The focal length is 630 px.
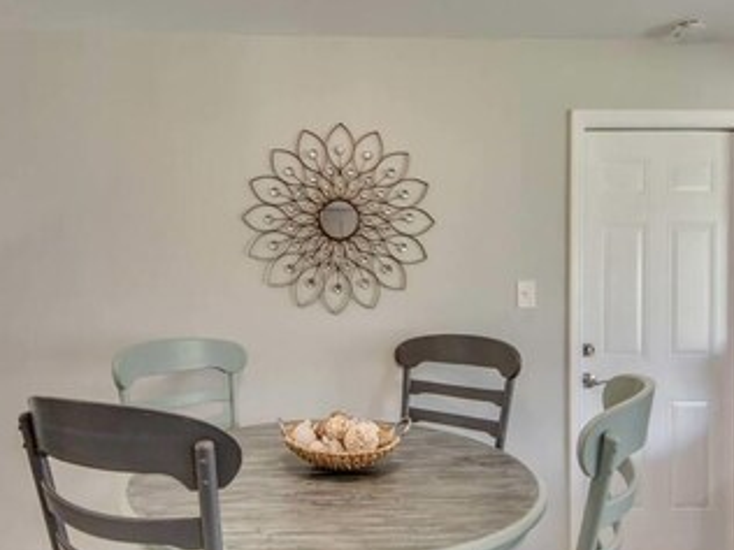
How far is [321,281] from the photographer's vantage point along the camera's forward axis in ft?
8.55

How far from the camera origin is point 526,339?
8.58 feet

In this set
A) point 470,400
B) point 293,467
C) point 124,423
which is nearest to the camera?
point 124,423

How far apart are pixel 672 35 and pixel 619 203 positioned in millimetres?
673

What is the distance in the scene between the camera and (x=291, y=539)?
45.2 inches

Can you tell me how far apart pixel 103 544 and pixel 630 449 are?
2.33m

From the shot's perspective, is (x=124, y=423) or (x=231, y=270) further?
(x=231, y=270)

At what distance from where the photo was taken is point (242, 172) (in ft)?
8.61

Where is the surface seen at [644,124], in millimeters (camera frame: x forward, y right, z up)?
(2682, 1143, 607)

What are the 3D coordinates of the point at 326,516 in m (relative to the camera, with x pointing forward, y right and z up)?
(1.26, -0.08, -0.50)

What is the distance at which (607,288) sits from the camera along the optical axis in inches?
105

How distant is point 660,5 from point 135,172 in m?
2.07

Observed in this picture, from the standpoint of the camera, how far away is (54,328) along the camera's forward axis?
256 centimetres

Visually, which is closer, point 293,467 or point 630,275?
point 293,467

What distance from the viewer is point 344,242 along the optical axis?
2.61 meters

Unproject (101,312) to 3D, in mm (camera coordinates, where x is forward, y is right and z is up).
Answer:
(2571, -1075, -162)

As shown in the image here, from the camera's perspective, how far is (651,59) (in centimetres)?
270

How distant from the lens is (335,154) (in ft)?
8.66

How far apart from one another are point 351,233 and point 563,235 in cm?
87

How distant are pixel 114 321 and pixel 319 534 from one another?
5.60 feet

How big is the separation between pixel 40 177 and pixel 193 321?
2.72 feet

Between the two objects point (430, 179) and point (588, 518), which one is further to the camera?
point (430, 179)

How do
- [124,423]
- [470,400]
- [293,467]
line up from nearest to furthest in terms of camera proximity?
[124,423], [293,467], [470,400]
